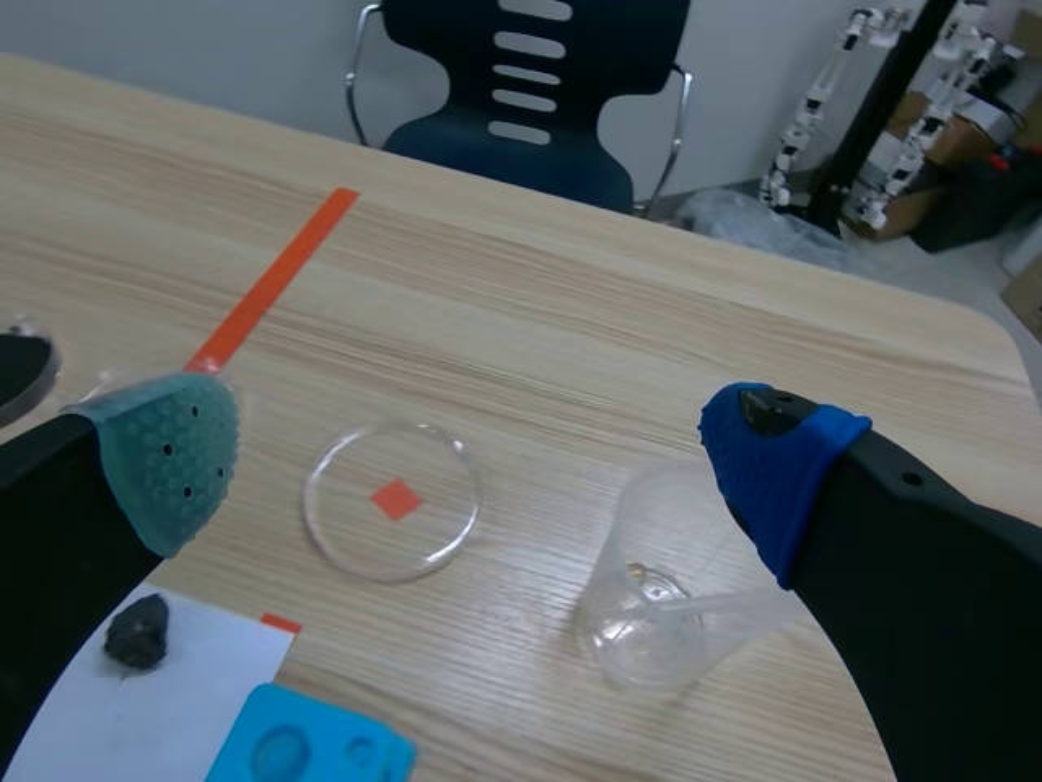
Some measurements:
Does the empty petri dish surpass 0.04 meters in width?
yes
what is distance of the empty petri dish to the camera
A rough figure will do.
0.34 meters
